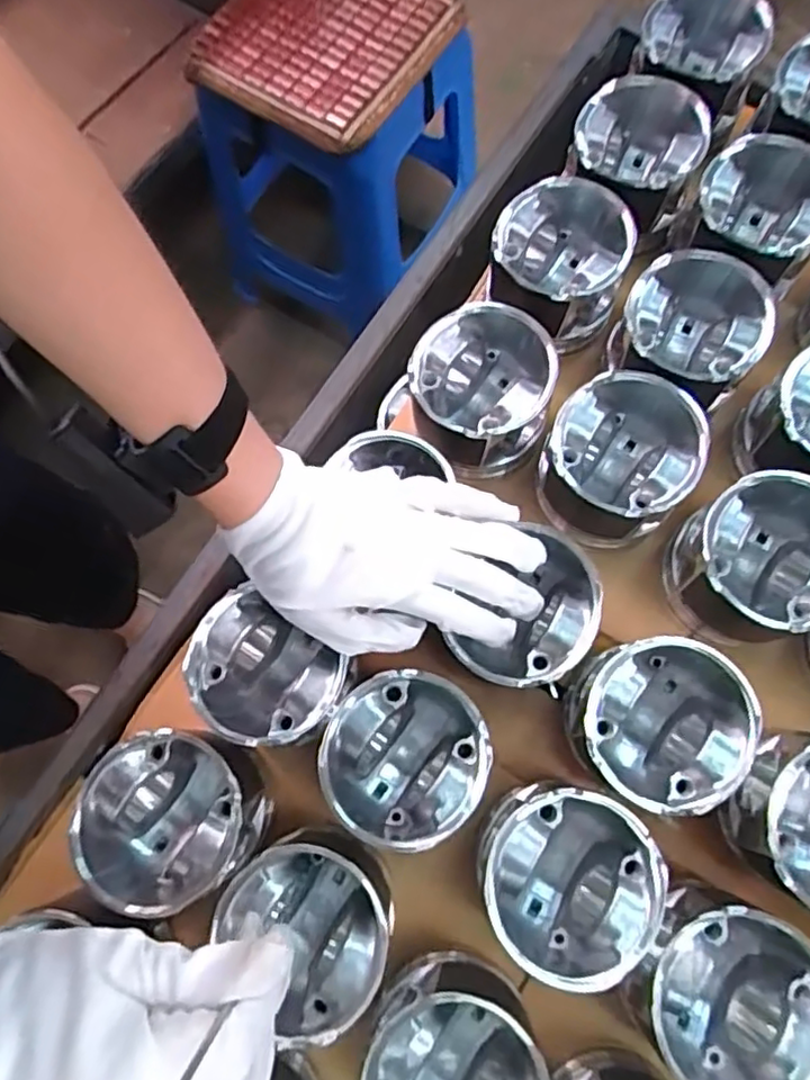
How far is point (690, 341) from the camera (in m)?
0.44
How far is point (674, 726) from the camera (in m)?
0.37
